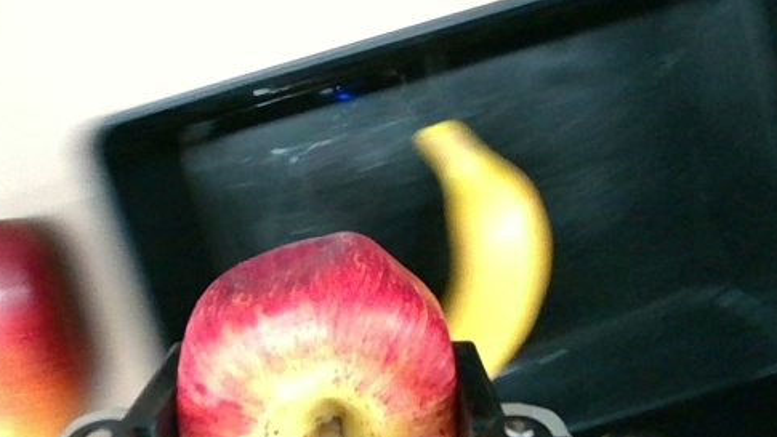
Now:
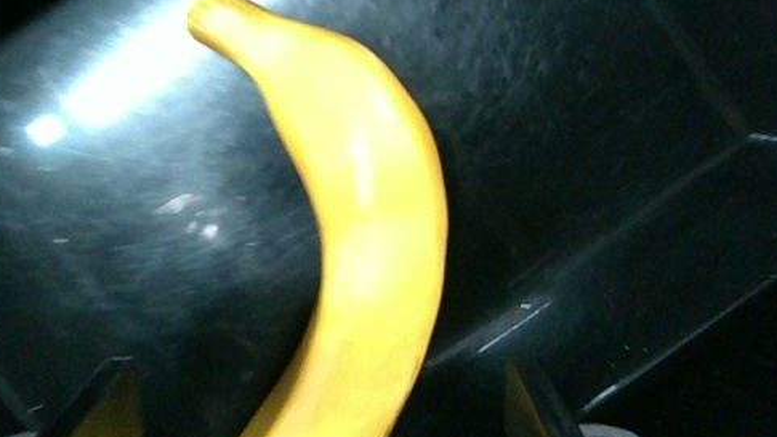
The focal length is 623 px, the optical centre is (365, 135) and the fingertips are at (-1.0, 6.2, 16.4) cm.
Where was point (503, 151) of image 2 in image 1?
[576, 257]
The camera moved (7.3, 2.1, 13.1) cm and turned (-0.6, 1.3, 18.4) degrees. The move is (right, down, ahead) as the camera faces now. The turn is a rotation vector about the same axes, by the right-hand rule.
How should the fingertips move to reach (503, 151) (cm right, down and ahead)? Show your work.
Match in image 1: (576, 257)
Lens distortion: small
Corrected for the turn = (576, 257) rotated by (0.6, -1.3, -18.4) degrees = (587, 180)
Parallax in x = 587 - 503 = 84 px
Pixels from centre = 587 - 365 = 222 px
Depth = (focal length * move right - pixels from centre * move ahead) / parallax = (623 * 7.3 - 222 * 13.1) / 84 = (4547.9 - 2908.2) / 84 = 1639.7 / 84 = 19.5 cm
Right of the camera = (x - centre x) * depth / focal length = (503 - 365) * 19.5 / 623 = 4.3 cm
Down from the camera = (y - centre y) * depth / focal length = (151 - 135) * 19.5 / 623 = 0.5 cm
From the fingertips = (right, down, depth) - fingertips = (4.3, 0.5, 19.5) - (-1.0, 6.2, 16.4) = (5.3, -5.7, 3.1) cm
If I closed now, would that point be between the fingertips? no
